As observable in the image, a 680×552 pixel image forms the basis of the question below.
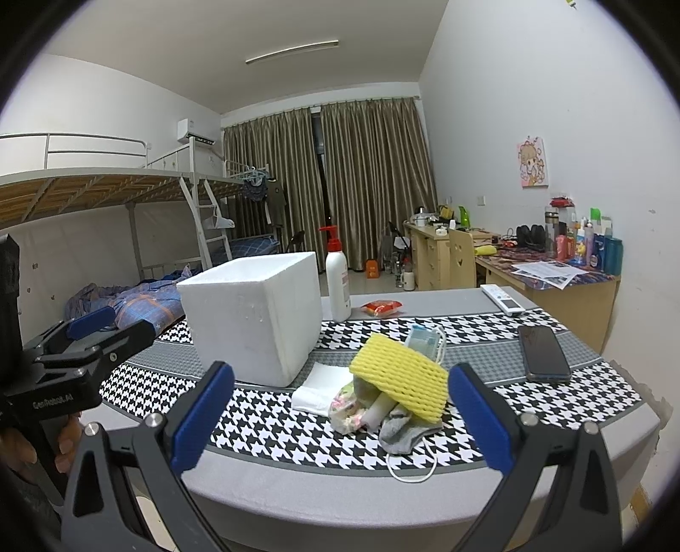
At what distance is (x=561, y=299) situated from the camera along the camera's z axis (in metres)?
0.608

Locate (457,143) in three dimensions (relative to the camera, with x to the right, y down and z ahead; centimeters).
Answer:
(127.4, -158.5, 229.8)

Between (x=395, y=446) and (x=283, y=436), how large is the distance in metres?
0.126

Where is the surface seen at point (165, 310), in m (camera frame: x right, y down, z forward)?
(-1.084, 0.132, 1.351)

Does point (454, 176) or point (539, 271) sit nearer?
point (539, 271)

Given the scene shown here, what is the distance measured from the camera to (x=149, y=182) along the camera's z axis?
1.564 meters

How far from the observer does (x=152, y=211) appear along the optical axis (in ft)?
7.698

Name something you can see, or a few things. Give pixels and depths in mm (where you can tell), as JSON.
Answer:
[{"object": "floral cloth", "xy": [347, 408], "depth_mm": 267}, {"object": "yellow foam net", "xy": [402, 376]}, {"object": "grey mask", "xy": [406, 431], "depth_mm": 236}, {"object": "phone", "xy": [544, 353], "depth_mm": 305}, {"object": "white folded tissue", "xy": [317, 387], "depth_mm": 339}]

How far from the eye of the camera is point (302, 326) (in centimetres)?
40.0

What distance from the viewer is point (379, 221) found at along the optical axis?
386.2 centimetres

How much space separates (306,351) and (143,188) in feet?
7.670

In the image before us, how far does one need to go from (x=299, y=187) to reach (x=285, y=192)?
23.1 centimetres

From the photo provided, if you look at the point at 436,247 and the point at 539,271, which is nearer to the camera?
the point at 539,271

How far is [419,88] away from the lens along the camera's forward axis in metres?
3.133

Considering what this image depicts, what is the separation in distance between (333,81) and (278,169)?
1732 millimetres

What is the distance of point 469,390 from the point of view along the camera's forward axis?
0.087m

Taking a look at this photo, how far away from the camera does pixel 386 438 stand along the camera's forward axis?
0.226m

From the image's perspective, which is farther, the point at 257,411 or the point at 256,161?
the point at 256,161
